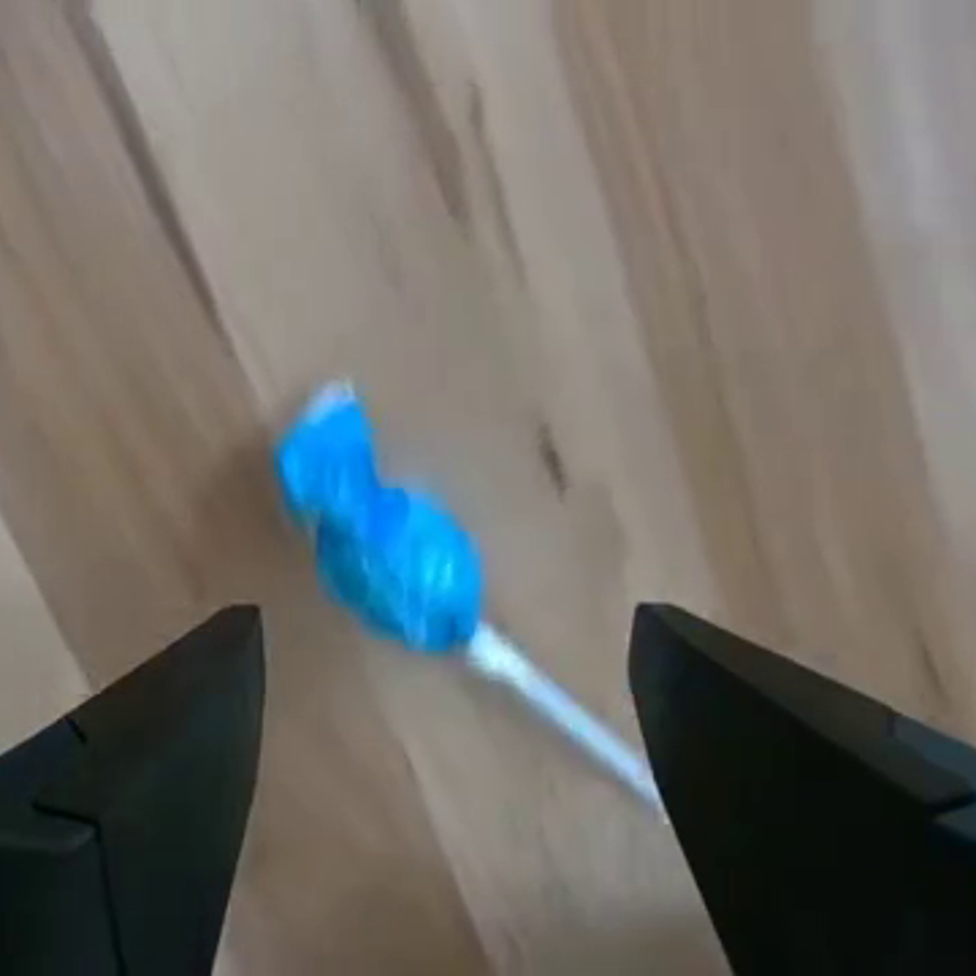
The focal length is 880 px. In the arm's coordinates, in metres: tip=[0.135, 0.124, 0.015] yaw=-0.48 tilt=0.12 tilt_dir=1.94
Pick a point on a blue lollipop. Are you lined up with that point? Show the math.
Blue lollipop: at (383, 543)
Where the gripper would land: (463, 603)
Offset right in the picture ≈ -0.011 m
Offset up in the picture ≈ 0.009 m
Picture right, in the arm's axes = (cos(yaw), sin(yaw)) = (cos(-0.48), sin(-0.48)) = (0.887, -0.462)
Picture up, in the arm's axes = (-sin(yaw), cos(yaw)) = (0.462, 0.887)
Move = offset right × picture right + offset up × picture up = -0.011 × (0.887, -0.462) + 0.009 × (0.462, 0.887) = (-0.006, 0.013) m
Goal = tip + move = (0.135, 0.124) + (-0.006, 0.013) = (0.129, 0.137) m
Distance to move = √((-0.006)² + 0.013²) = 0.014 m
Lined up (within 0.02 m)? 0.014 < 0.02, so yes
